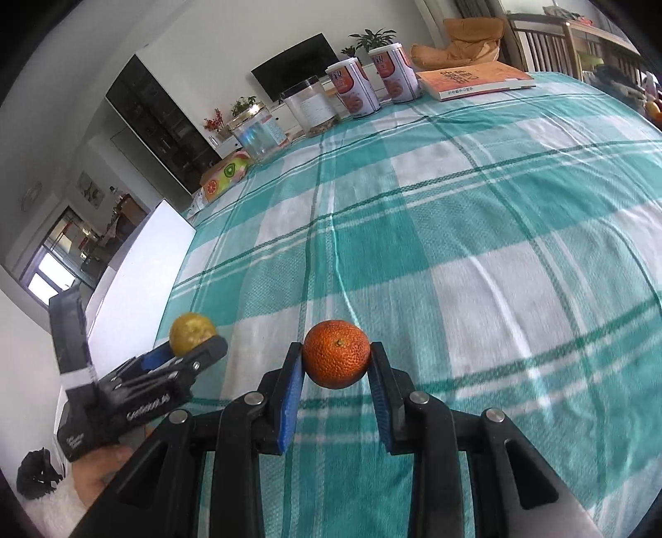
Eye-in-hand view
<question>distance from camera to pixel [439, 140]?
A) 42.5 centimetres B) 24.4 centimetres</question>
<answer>B)</answer>
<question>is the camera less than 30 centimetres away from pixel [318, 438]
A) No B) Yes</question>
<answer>B)</answer>
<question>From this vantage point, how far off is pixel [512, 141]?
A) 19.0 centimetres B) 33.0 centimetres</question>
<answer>A)</answer>
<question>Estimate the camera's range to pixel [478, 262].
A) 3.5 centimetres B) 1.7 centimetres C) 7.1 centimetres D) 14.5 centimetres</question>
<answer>D)</answer>
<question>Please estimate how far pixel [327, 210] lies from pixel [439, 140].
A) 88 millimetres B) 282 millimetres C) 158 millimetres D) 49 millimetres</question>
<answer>C)</answer>
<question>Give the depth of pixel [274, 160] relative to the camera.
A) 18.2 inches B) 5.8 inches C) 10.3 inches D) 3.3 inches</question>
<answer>A)</answer>
